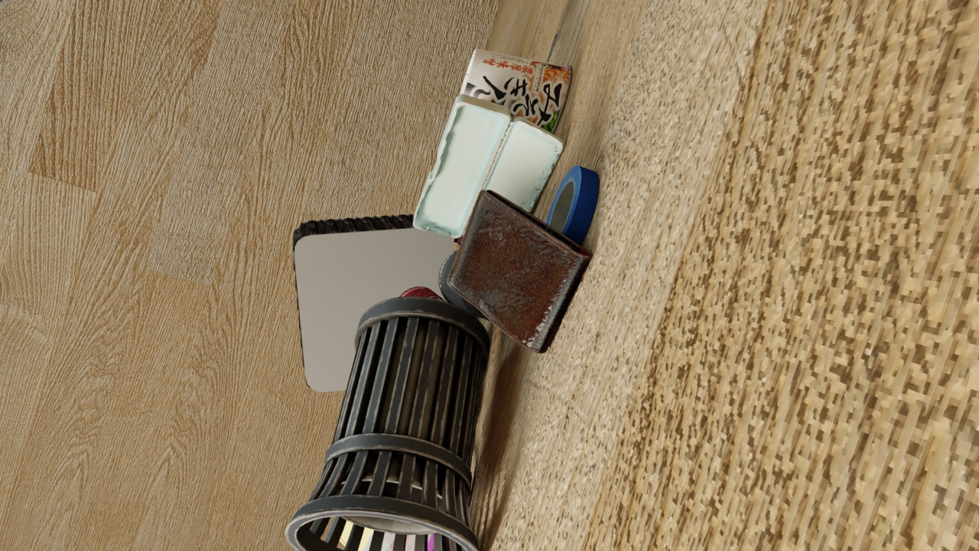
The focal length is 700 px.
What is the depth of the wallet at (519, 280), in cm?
60.0
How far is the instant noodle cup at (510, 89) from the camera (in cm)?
90.7
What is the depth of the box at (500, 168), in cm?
84.4
